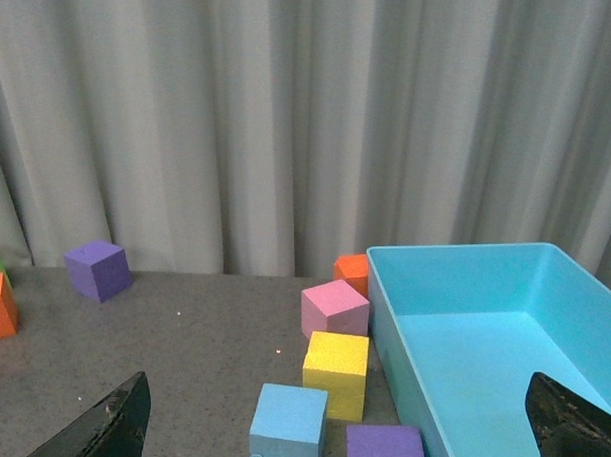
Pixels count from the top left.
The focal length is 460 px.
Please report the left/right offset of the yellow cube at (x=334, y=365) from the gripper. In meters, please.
0.033 right
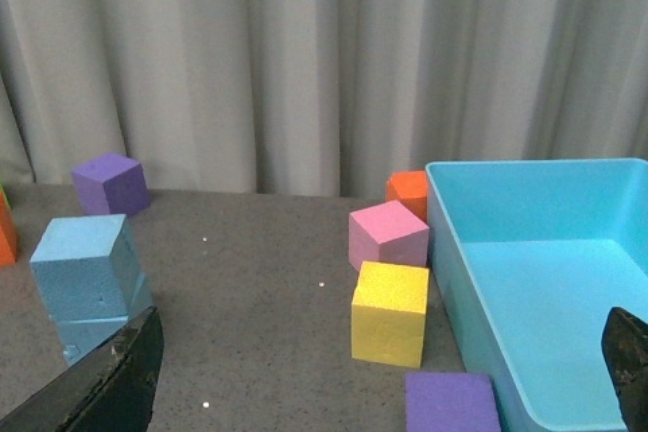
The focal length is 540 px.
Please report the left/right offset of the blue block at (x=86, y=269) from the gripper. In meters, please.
0.185 left
